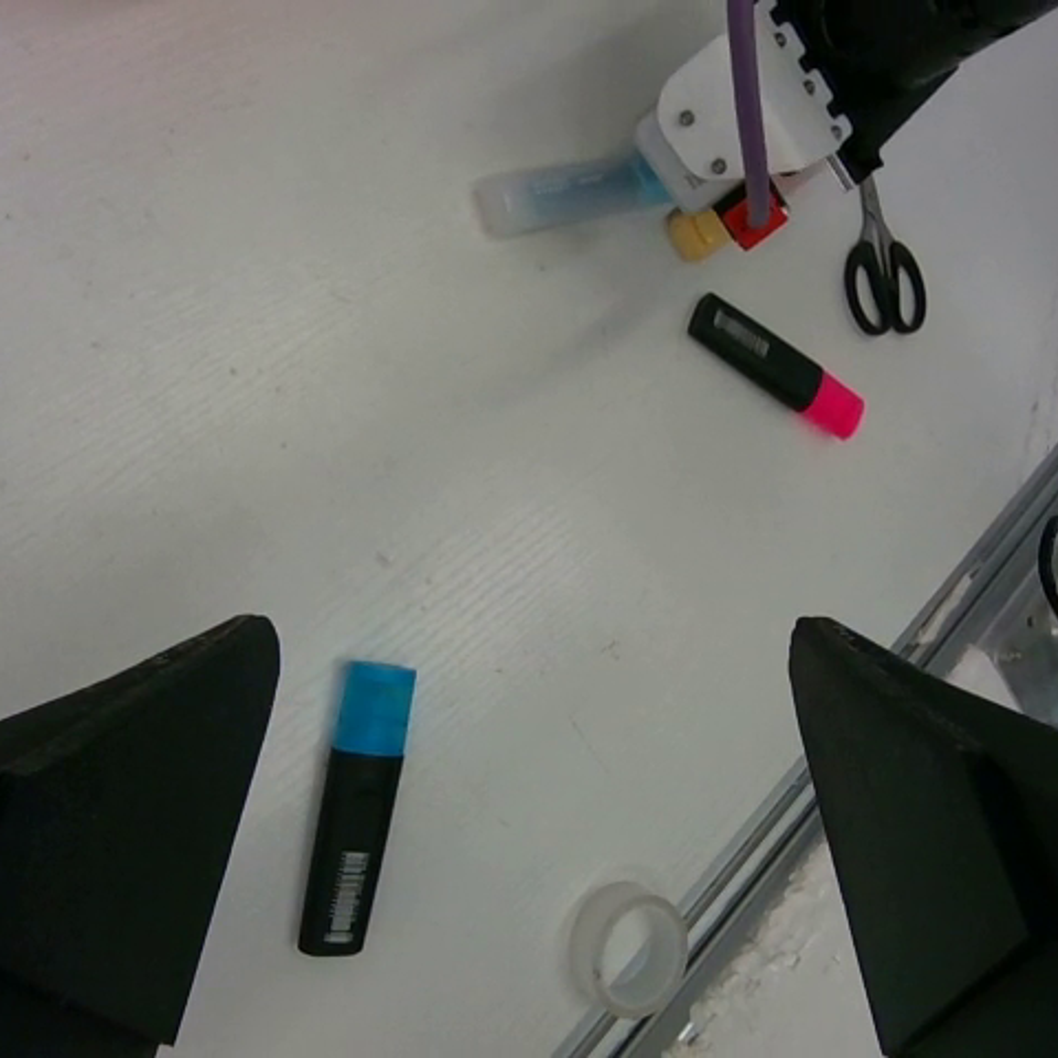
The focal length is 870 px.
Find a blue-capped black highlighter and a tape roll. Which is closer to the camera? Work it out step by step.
Blue-capped black highlighter: at (369, 739), depth ≈ 31.1 cm
Tape roll: at (629, 948), depth ≈ 37.3 cm
Comparison: 31.1 < 37.3
Closer: blue-capped black highlighter
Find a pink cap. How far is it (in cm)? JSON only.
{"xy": [834, 408], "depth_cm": 43.0}
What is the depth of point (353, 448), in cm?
32.7
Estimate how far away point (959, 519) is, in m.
0.498
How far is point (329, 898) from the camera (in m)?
0.305
